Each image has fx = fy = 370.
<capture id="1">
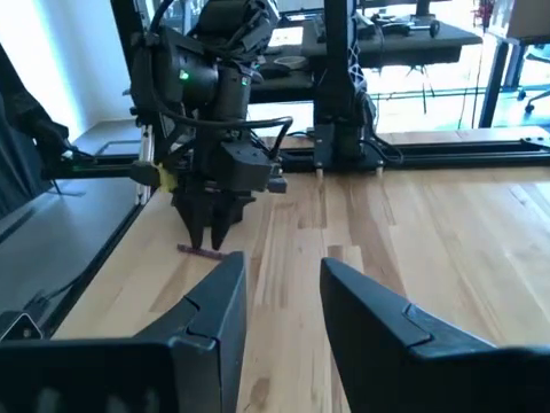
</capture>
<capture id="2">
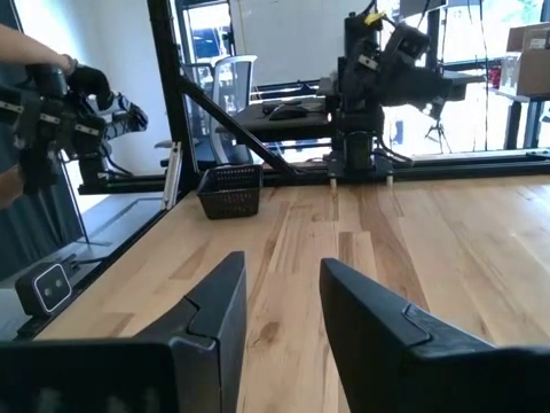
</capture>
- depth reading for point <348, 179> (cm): 74.4
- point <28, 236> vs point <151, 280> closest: point <151, 280>
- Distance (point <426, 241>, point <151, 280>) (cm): 36.4
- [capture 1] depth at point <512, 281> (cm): 44.4
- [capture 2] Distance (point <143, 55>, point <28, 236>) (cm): 172.8
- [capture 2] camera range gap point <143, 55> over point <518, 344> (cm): 274.3
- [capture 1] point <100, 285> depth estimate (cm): 47.9
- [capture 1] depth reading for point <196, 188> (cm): 40.4
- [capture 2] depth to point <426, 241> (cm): 50.5
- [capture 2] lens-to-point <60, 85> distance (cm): 50.9
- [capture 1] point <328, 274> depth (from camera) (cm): 9.7
